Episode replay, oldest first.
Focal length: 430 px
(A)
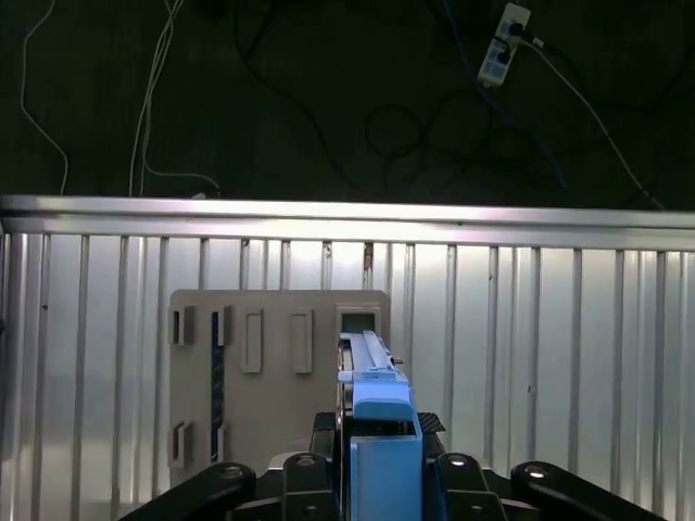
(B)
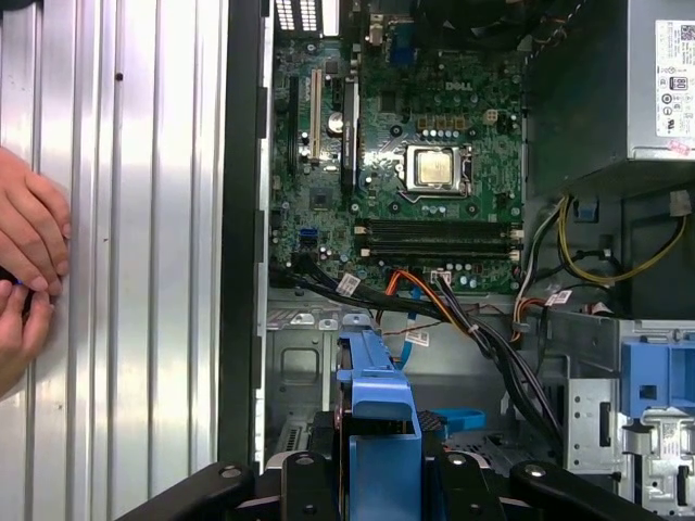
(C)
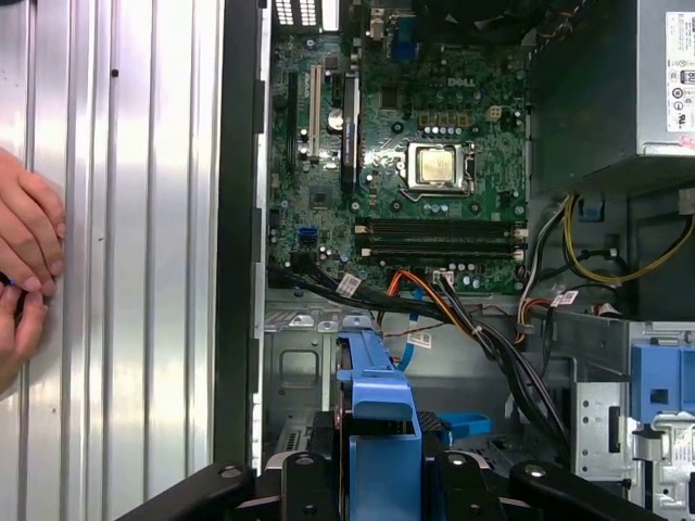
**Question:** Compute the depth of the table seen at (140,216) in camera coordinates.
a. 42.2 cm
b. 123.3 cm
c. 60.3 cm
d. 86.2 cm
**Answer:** a

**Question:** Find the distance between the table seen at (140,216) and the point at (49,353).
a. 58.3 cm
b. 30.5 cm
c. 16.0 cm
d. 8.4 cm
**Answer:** c

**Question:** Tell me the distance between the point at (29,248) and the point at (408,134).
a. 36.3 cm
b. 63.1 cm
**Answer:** a

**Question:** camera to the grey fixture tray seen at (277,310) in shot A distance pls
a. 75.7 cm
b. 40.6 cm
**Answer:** b

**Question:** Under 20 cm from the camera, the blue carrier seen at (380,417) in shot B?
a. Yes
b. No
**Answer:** a

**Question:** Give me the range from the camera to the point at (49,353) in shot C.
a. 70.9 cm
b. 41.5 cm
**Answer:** b

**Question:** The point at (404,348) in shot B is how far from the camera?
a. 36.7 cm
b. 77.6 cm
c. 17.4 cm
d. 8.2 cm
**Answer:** a

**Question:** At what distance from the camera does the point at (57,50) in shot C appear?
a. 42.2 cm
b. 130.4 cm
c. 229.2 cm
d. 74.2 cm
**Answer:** a

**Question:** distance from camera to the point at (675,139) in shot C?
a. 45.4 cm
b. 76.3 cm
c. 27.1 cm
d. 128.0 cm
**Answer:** c

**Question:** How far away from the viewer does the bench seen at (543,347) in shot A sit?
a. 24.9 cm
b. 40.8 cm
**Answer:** b

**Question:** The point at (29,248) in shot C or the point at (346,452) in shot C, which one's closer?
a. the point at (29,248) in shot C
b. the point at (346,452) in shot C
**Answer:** b

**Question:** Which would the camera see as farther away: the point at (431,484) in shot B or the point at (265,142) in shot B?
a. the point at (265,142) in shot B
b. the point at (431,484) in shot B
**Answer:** a

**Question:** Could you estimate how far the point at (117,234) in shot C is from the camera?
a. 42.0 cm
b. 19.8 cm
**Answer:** a

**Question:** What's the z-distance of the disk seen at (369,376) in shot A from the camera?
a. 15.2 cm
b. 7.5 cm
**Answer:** a

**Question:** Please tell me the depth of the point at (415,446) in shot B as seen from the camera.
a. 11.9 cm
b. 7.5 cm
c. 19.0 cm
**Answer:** a

